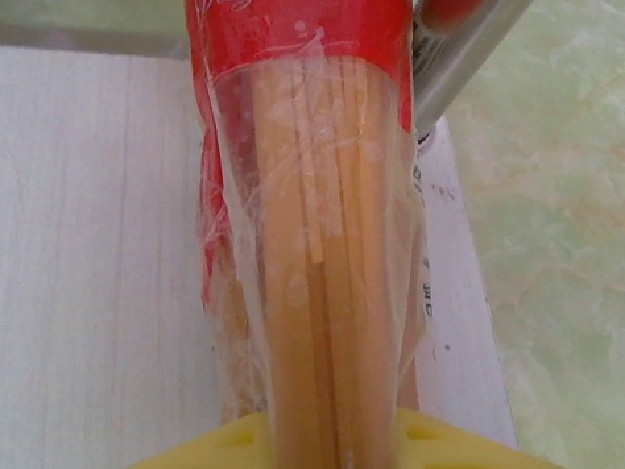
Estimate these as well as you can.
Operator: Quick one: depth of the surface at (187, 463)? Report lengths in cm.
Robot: 7.2 cm
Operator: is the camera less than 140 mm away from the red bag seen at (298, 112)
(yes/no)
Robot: Yes
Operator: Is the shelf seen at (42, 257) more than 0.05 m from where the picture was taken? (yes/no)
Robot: Yes
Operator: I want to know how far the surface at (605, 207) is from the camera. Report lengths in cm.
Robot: 26.9 cm
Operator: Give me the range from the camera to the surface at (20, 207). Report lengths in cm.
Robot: 13.4 cm
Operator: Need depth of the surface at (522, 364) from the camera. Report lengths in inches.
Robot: 8.8 in
